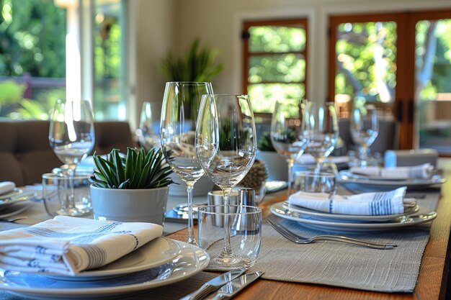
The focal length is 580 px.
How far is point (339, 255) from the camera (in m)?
0.79
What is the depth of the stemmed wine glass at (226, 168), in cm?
81.4
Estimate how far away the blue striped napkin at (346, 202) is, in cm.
105.1
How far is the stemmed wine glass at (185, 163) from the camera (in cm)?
90.0
